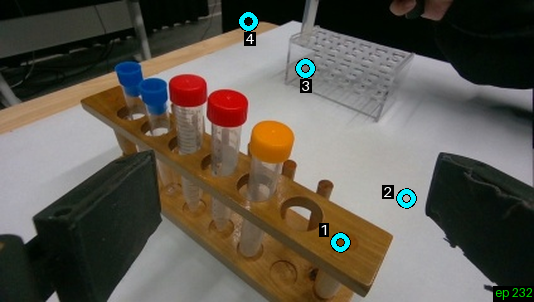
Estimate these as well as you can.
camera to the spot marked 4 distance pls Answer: 153.7 centimeters
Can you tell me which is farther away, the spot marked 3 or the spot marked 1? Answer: the spot marked 3
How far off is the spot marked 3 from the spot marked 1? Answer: 31.7 centimeters
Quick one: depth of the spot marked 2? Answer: 27.0 centimeters
